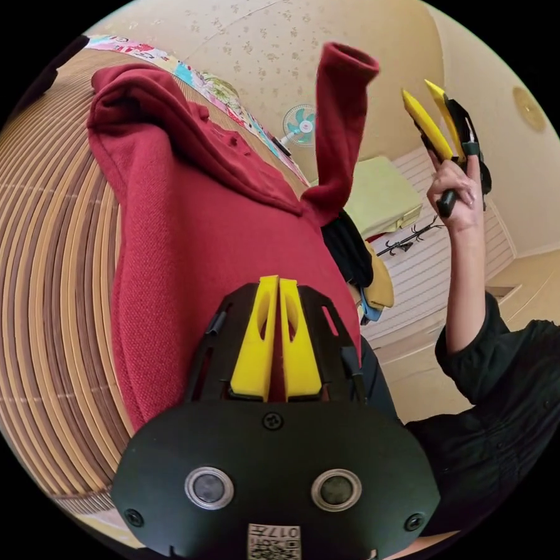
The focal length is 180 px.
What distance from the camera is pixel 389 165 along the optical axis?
2137 mm

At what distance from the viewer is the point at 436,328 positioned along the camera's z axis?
6.551ft

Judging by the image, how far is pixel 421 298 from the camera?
2.283 meters

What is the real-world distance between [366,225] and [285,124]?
168.9cm

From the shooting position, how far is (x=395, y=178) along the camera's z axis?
2.119 meters

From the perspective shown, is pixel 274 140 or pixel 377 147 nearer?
pixel 274 140

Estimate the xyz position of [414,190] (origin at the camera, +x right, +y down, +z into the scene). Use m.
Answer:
(2.046, -1.369, 2.021)

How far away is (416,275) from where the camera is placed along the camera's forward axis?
7.573 ft

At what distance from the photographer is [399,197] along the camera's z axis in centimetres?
210.8

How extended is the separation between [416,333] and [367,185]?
7.952 ft

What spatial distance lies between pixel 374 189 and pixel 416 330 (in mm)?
2297

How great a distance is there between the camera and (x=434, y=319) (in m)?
2.113

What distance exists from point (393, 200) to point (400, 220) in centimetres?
33.7

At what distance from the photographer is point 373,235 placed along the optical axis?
245.8cm

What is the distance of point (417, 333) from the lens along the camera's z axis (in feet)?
7.278

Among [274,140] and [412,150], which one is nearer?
[274,140]

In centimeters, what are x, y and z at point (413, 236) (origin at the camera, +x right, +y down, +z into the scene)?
(205.4, -68.2, 220.3)

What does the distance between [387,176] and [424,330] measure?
248.0 centimetres

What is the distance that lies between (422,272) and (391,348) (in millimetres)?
1308

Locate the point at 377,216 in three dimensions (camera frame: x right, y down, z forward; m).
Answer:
(1.405, -0.929, 2.229)

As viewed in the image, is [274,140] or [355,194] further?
[355,194]
